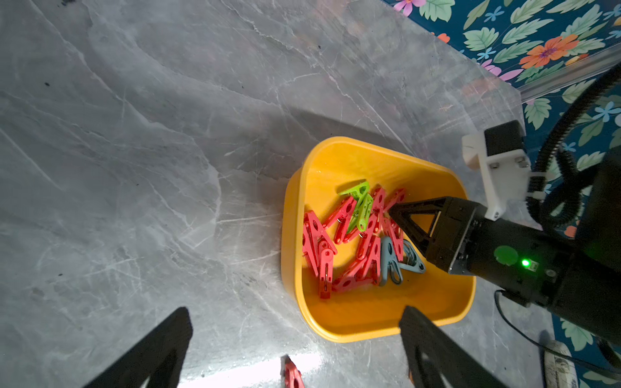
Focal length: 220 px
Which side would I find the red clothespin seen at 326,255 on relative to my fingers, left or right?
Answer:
Right
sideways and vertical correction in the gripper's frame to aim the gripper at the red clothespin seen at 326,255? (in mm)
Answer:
27 millimeters to the right, 71 millimeters down
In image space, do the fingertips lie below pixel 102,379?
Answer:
No
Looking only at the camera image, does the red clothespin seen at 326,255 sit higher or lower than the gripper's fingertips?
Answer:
Higher
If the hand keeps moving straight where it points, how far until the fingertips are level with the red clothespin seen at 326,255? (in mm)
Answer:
118 millimeters
